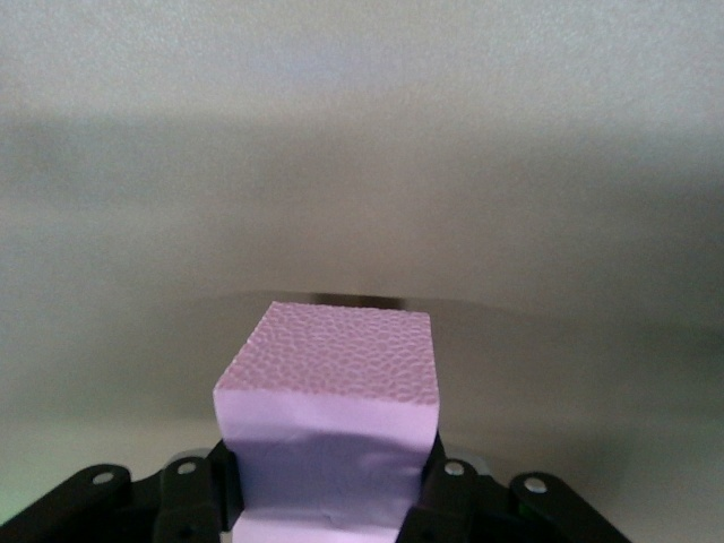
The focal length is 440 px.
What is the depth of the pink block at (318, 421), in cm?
11.9
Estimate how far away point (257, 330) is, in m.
0.144
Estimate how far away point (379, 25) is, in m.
0.142
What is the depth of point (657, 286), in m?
0.174
